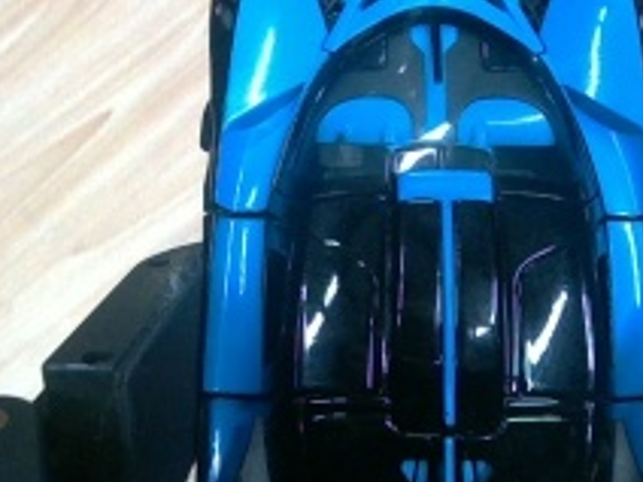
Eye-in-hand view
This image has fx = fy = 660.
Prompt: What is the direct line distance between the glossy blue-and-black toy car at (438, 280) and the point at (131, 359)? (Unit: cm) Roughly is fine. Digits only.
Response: 4

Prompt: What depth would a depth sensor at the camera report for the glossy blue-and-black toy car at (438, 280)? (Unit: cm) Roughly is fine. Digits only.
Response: 8

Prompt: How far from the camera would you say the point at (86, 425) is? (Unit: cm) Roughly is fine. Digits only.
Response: 7

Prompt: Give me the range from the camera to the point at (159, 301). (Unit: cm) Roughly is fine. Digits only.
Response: 8

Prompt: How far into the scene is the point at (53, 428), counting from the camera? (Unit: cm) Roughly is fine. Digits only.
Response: 7

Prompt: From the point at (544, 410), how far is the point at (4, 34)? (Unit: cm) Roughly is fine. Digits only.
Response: 38

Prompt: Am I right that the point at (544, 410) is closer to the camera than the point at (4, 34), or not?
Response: yes

